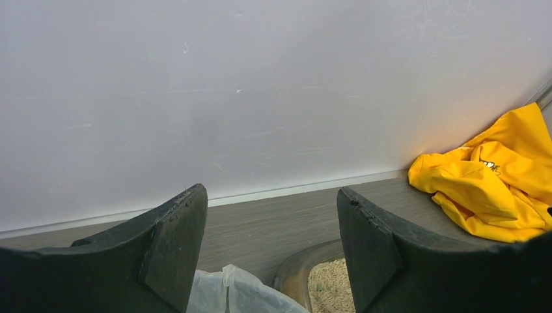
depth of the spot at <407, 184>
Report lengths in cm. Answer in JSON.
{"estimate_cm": 65.2}
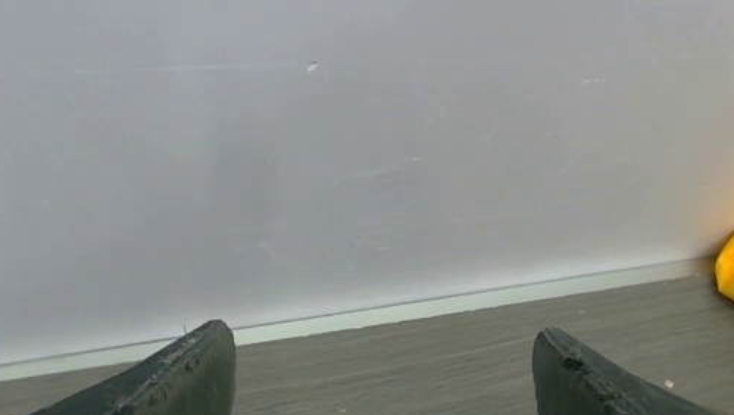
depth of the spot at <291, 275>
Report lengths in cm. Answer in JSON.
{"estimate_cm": 49.4}
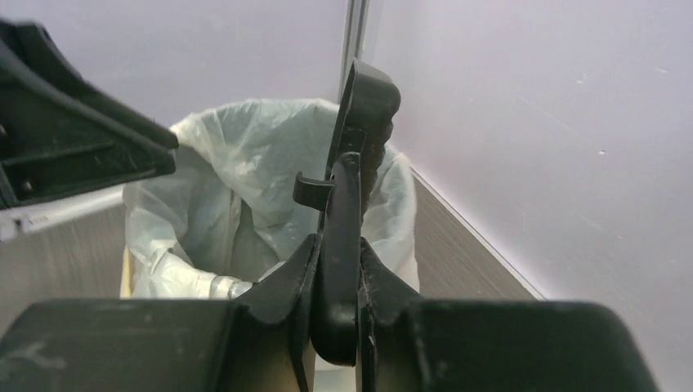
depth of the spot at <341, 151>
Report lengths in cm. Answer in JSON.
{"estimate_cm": 18.3}
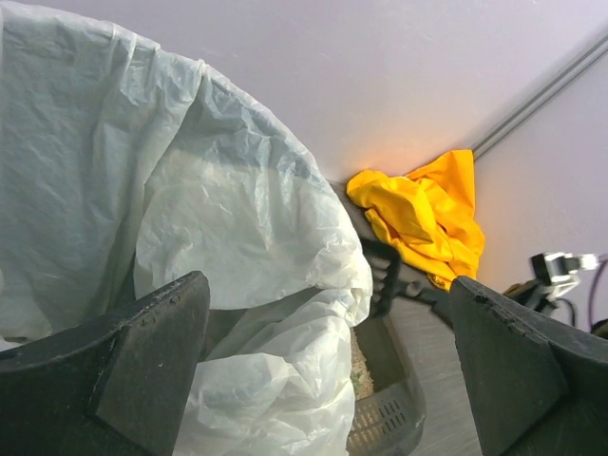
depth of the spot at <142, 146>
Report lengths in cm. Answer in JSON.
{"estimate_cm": 28.0}
